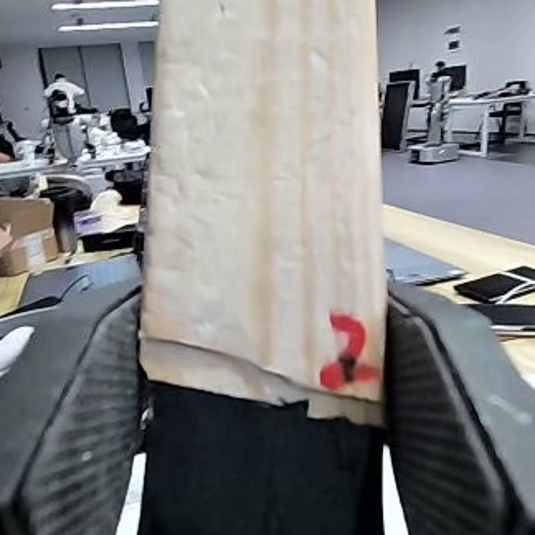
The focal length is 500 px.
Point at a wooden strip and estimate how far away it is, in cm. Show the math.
Pixel: (265, 271)
Endpoints: (156, 135), (377, 135)
Span in the image = 377 - 156 = 221 px
Actual span ≈ 3.7 cm
Distance from the camera = focal length * actual span / span in the image = 500 * 3.7 / 221 = 8.4 cm
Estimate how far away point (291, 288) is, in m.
0.080
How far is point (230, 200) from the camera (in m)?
0.083
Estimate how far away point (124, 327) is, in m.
0.077
